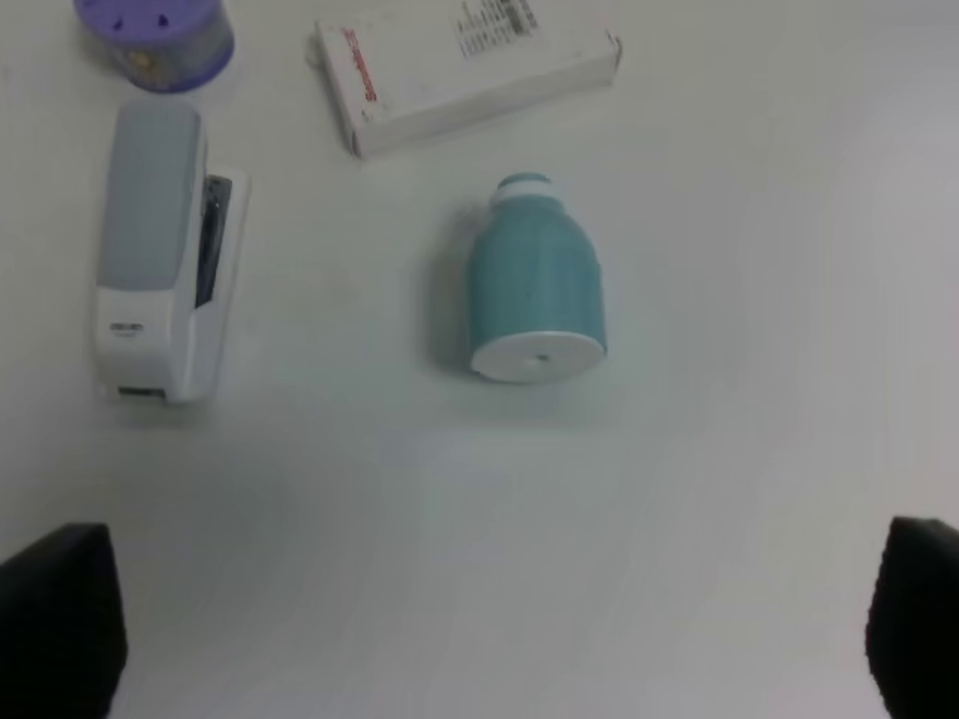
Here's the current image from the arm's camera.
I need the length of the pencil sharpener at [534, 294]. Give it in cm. 9.4 cm
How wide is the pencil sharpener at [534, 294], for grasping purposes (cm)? 5.8 cm
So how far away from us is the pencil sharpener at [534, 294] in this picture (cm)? 36.8 cm
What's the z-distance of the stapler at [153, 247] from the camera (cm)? 40.2 cm
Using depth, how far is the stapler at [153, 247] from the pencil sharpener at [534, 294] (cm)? 17.1 cm
